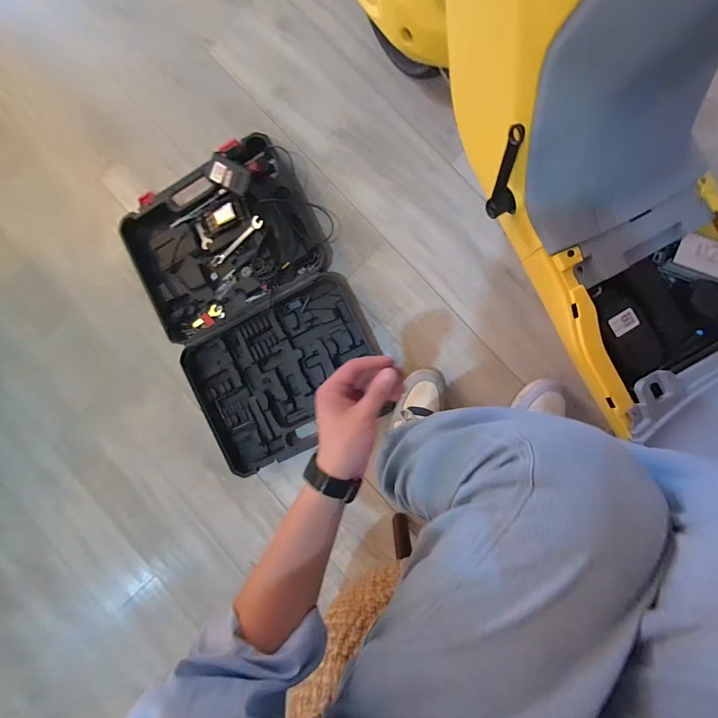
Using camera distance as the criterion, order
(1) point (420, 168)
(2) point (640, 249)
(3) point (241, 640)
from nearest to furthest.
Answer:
(3) point (241, 640), (2) point (640, 249), (1) point (420, 168)

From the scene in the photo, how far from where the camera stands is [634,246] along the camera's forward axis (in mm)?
436

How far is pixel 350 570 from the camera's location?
2.544ft

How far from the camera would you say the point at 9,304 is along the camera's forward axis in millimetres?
935

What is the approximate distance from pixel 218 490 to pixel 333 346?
48.4 cm

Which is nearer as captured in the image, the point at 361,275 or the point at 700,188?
the point at 700,188

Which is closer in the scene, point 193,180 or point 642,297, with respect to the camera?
point 642,297

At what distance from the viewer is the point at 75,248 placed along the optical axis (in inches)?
33.78

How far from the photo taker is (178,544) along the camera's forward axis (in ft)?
3.04

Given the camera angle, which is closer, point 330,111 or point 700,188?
point 700,188

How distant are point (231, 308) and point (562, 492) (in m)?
0.73

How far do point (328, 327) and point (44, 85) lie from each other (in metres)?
0.94

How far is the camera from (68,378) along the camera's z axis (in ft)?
2.84

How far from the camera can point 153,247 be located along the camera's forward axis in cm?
79.6

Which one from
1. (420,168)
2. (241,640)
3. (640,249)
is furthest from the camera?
(420,168)

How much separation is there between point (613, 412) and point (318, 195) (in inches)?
26.61

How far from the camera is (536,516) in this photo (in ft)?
0.87

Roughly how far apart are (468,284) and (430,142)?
0.31 meters

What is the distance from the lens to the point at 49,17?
819mm

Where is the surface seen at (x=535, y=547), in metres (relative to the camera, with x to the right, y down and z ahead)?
(0.133, 0.143, 0.261)

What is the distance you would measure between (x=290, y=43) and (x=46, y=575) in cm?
144.2

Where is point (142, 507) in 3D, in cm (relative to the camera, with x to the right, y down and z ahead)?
(-57.0, 39.1, 90.6)

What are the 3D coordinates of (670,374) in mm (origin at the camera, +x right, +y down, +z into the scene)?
(386, 20, 427)
